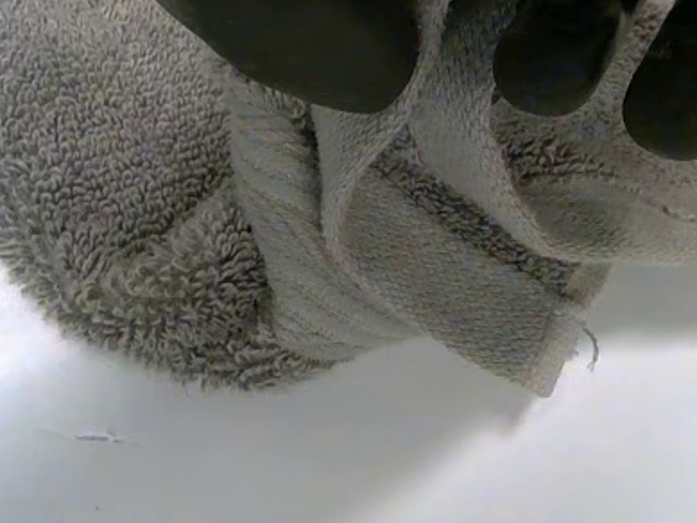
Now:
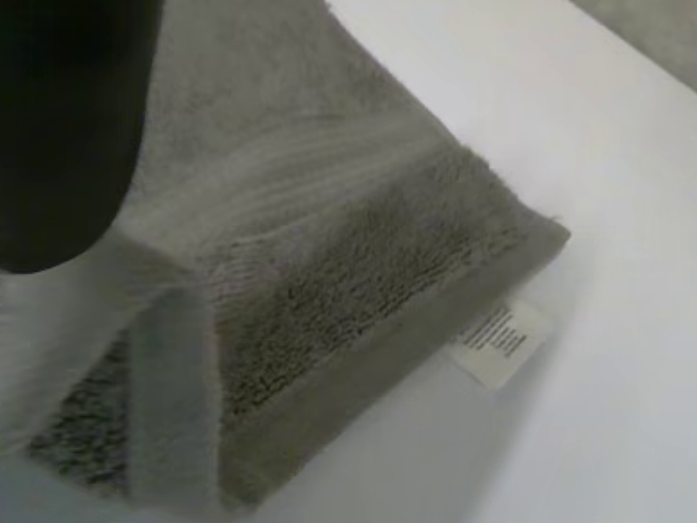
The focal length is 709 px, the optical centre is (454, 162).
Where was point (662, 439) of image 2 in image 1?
out of view
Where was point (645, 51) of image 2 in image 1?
out of view
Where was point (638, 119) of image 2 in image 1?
out of view
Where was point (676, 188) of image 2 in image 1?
out of view
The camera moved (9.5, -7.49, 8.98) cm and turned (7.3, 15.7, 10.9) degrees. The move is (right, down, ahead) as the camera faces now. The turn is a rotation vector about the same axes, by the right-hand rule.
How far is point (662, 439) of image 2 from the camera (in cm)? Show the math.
In image 1: out of view, so can't triangulate
Depth by eye ≈ 26.7 cm
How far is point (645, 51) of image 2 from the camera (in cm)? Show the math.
In image 1: out of view, so can't triangulate
Depth by eye ≈ 58.3 cm
